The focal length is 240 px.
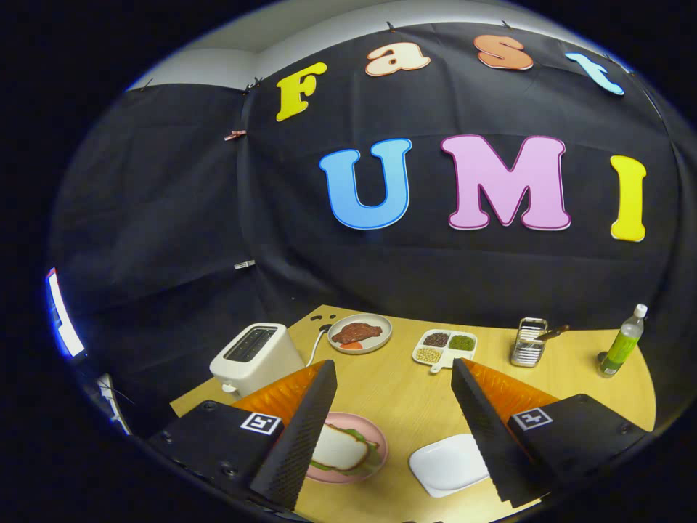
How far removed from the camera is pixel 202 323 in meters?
0.86

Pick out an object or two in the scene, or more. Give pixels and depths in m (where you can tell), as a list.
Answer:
- green bottle (622, 343)
- pink plate (375, 436): 0.317 m
- white toaster (255, 357): 0.410 m
- metal holder (528, 341): 0.383 m
- white square tray (447, 463)
- wooden table (389, 407): 0.405 m

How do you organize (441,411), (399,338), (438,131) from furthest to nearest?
(399,338)
(438,131)
(441,411)

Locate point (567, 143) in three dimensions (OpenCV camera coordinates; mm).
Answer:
(530, -372, 333)

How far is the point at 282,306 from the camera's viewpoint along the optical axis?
112.3 centimetres

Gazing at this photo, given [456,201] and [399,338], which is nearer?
[456,201]

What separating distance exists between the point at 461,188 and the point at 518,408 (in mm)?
608

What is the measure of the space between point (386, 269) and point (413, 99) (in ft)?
2.08

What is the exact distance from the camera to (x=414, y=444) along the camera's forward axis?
11.41 inches

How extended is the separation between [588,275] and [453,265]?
0.42m

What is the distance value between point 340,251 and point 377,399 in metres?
0.58

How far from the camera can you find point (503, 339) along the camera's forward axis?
502mm

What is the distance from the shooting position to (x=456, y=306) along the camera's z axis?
673mm

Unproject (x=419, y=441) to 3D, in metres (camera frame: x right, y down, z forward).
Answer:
(0.105, 0.374, 0.295)

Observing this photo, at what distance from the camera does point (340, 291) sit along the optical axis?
3.092ft

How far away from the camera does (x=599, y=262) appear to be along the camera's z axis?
37.3cm

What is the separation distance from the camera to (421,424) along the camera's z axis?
33.7 cm

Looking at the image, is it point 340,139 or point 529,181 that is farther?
point 340,139
